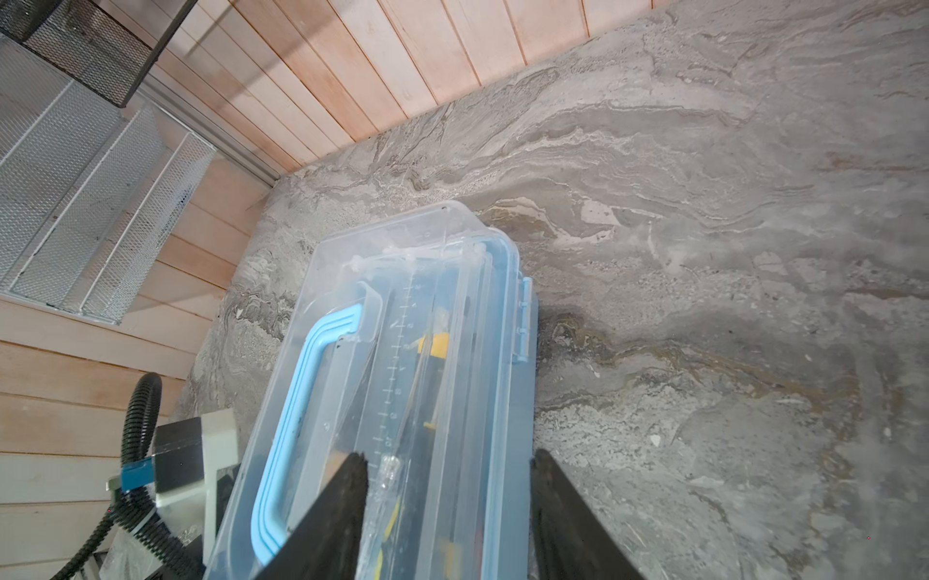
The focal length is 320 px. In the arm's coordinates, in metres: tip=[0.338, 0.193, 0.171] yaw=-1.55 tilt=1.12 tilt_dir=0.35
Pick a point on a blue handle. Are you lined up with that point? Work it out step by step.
Blue handle: at (340, 323)
Where the gripper would land if lowered vertically: (576, 483)
Offset right in the picture ≈ -0.087 m
Offset up in the picture ≈ 0.078 m
Picture right, in the arm's axes = (cos(yaw), sin(yaw)) = (cos(-1.55), sin(-1.55)) = (0.021, -1.000)
Picture up, in the arm's axes = (-sin(yaw), cos(yaw)) = (1.000, 0.021)
Move = offset right × picture right + offset up × picture up = -0.087 × (0.021, -1.000) + 0.078 × (1.000, 0.021) = (0.076, 0.089) m
Target = tip + move = (0.338, 0.193) + (0.076, 0.089) = (0.414, 0.282) m
Distance to move = √(0.076² + 0.089²) = 0.117 m
Lined up (within 0.02 m)? 0.117 ≥ 0.02, so no
